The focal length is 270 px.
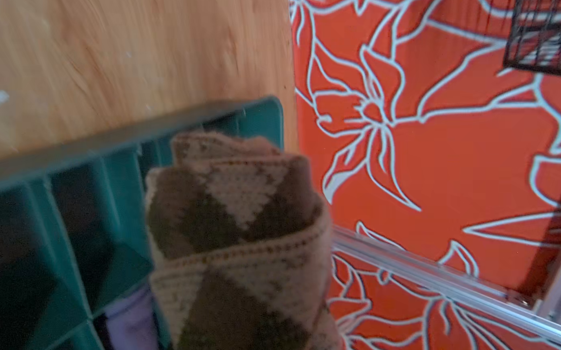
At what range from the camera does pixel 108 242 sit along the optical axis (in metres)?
0.252

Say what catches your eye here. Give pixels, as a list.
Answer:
- beige argyle sock (239, 248)

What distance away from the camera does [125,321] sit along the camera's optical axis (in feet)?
0.730

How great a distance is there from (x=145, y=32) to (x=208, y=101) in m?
0.107

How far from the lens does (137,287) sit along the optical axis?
0.224m

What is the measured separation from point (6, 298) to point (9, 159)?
0.106 meters

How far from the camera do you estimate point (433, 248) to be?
0.552 m

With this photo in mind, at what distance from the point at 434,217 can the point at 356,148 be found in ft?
0.542

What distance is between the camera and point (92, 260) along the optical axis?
239 mm

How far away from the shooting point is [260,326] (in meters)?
0.063

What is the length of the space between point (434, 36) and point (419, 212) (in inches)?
10.78

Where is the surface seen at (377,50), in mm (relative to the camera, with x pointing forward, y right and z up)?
(435, 142, 179)

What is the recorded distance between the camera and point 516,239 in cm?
47.1

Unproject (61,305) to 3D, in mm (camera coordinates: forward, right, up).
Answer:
(190, -171, -96)

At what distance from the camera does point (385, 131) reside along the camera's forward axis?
0.490 meters

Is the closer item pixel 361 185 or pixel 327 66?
pixel 327 66

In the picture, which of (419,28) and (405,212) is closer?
(419,28)

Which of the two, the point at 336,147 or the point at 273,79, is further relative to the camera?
the point at 336,147
